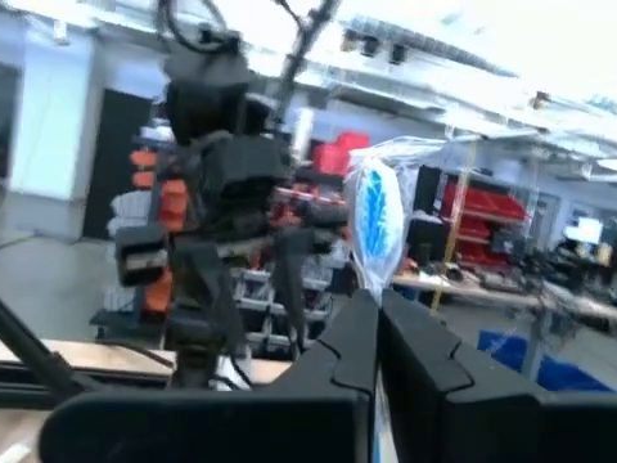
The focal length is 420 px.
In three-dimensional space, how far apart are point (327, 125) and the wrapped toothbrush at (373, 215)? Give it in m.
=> Roughly 4.851 m in a straight line.
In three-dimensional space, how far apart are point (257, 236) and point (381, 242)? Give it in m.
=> Roughly 0.241 m in a straight line.
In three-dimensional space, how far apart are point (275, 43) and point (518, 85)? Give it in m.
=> Roughly 2.588 m in a straight line.
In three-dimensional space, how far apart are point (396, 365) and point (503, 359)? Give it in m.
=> Roughly 3.335 m in a straight line.
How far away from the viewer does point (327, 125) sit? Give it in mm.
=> Depth: 4797 mm.
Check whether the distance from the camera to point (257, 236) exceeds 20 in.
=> No
